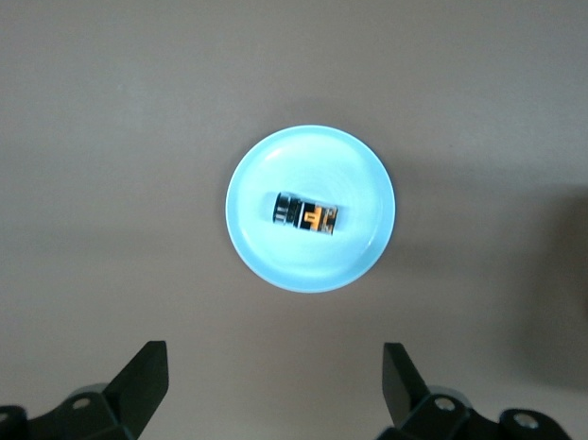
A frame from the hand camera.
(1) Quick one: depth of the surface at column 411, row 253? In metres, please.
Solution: 0.426
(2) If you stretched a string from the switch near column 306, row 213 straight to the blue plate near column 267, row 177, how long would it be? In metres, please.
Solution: 0.064
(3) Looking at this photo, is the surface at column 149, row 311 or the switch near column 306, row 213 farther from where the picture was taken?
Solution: surface at column 149, row 311
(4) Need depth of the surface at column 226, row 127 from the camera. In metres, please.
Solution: 0.406
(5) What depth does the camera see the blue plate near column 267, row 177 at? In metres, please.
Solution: 0.408
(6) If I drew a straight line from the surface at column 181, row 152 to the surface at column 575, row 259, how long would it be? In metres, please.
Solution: 0.471
